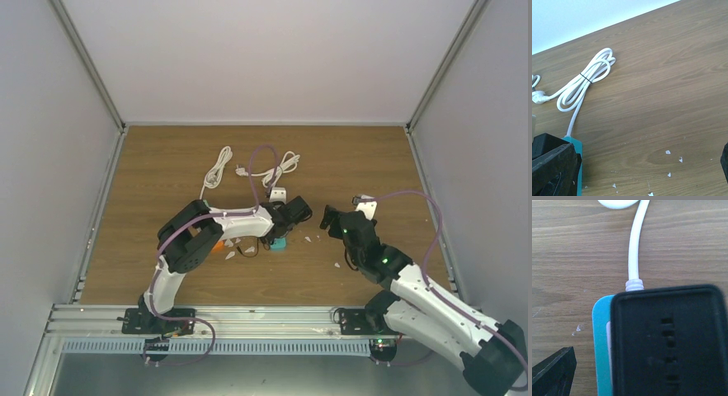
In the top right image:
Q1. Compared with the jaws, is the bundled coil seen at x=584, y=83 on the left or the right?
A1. The bundled coil seen at x=584, y=83 is positioned to the gripper's left.

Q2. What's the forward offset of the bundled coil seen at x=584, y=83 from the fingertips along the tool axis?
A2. Counting only the direction the gripper points, the bundled coil seen at x=584, y=83 is ahead of the jaw tips by 26.4 centimetres.

